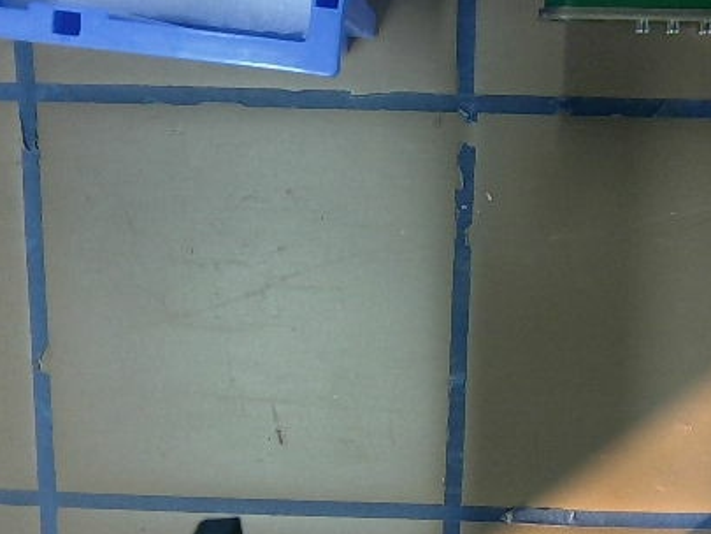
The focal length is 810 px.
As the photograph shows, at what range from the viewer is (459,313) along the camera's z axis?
0.460 meters

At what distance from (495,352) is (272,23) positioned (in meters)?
0.216

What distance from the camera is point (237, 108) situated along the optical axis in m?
0.449

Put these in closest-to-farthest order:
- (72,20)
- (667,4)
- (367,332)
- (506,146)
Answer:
(72,20)
(667,4)
(506,146)
(367,332)

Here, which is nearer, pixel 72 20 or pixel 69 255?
pixel 72 20

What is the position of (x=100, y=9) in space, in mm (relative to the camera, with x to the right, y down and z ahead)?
(-127, -129, 415)

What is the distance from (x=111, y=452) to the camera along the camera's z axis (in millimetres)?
498

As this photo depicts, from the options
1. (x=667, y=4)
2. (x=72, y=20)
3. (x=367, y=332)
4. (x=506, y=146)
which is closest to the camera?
(x=72, y=20)

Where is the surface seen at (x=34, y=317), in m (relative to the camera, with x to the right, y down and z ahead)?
(-0.183, 0.028, 0.485)

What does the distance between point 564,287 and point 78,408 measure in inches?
11.46

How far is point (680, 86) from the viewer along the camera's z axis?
42.3 centimetres

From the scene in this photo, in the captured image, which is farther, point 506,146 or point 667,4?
point 506,146

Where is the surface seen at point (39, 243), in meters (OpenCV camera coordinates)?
(-0.178, -0.014, 0.476)

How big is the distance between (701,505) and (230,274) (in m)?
0.306

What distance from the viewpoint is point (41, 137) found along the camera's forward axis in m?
0.463

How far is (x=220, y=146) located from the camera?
1.490ft

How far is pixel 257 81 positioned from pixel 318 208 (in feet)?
0.250

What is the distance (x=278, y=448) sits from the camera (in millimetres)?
487

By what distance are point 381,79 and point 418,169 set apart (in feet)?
0.172

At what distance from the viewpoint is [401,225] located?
1.487 ft

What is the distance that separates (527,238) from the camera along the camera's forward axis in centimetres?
44.8

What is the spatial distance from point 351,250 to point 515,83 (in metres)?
0.129

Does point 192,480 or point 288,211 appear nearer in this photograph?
point 288,211
